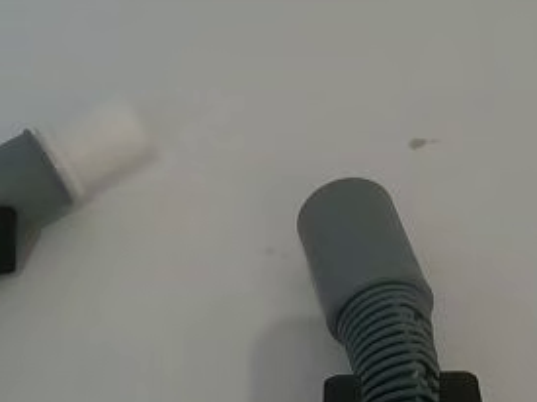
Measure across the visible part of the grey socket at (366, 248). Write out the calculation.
True size ≈ 2.5 cm
Endpoints: (310, 267), (406, 235)
Apparent size = √((406 - 310)² + (267 - 235)²) = 101 px
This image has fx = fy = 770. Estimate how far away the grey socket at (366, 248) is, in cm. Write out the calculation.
Distance from the camera = focal length × true size / apparent size = 770 × 2.5 / 101 = 19.1 cm
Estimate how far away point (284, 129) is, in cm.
23.9
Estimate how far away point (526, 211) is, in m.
0.217
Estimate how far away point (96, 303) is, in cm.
20.5
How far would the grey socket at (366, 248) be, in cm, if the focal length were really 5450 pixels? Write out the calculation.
Distance from the camera = focal length × true size / apparent size = 5450 × 2.5 / 101 = 134.9 cm
